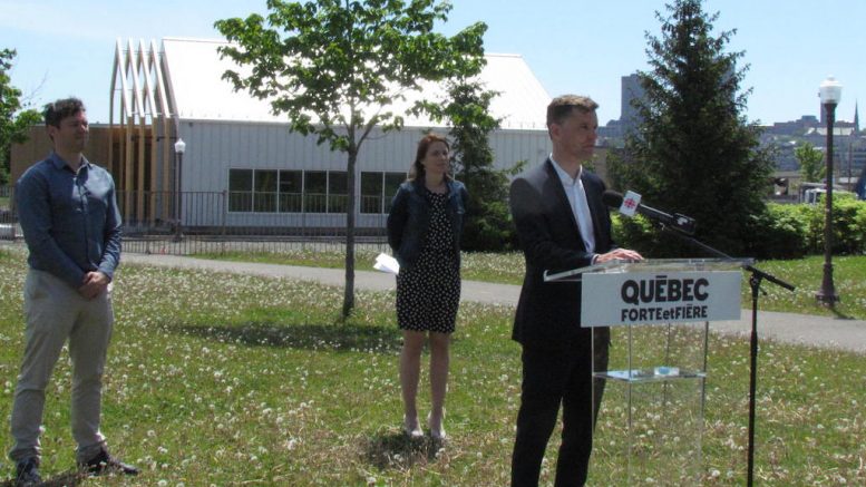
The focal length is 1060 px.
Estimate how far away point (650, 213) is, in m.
4.363
